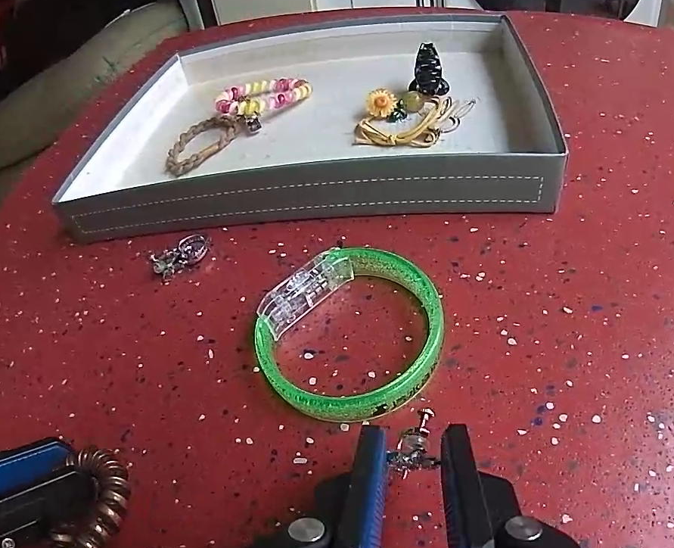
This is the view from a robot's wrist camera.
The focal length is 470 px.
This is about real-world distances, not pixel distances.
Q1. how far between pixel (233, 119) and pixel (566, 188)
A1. It's about 22.3 cm.

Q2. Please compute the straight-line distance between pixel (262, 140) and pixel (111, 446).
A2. My estimate is 20.6 cm.

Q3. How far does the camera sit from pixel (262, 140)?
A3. Pixel (262, 140) sits about 29.8 cm away.

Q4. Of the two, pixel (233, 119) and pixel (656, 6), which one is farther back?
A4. It would be pixel (656, 6).

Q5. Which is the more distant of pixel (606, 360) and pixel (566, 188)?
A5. Probably pixel (566, 188).

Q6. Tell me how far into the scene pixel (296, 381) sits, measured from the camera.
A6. Close to 18.2 cm.

